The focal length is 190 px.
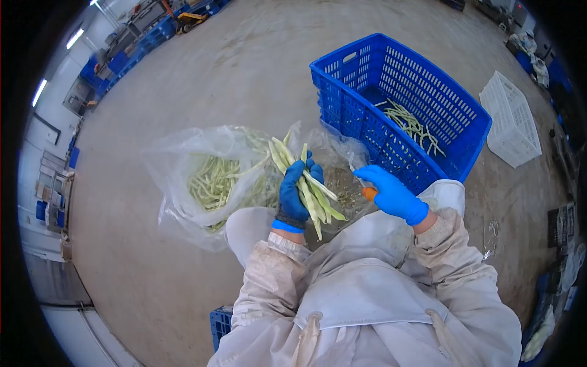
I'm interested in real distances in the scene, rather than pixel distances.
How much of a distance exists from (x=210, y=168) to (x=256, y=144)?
24.6 cm

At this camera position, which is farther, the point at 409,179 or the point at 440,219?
the point at 409,179

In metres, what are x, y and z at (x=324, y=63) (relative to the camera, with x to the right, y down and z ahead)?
(0.074, -0.527, 0.628)

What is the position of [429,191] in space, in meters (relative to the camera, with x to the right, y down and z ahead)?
(0.343, -0.006, 0.444)

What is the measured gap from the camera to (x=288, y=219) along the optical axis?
0.37 m

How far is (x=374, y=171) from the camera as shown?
0.36 m

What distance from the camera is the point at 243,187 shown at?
1.919 feet

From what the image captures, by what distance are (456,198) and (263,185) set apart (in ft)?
2.00

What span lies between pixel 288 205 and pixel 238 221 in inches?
5.82

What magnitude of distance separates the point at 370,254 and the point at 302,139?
1.761 ft

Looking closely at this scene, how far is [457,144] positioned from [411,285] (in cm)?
93.4

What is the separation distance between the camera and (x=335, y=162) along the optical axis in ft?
2.68

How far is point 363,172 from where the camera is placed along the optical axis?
0.38 meters

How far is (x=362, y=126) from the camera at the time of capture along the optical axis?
2.231 feet

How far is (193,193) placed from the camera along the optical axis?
0.74 metres

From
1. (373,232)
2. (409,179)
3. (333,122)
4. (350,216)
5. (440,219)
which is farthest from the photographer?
(333,122)

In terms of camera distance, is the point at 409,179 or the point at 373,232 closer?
the point at 373,232

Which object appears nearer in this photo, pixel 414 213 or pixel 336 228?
pixel 414 213

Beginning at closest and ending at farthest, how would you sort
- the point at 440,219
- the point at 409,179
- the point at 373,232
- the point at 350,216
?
the point at 440,219 < the point at 373,232 < the point at 409,179 < the point at 350,216

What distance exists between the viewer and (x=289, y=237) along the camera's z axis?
36.4cm

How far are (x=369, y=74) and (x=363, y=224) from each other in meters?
0.90

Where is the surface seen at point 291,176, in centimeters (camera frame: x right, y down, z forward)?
(-2.9, -3.5, 37.5)

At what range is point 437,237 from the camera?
0.849 feet
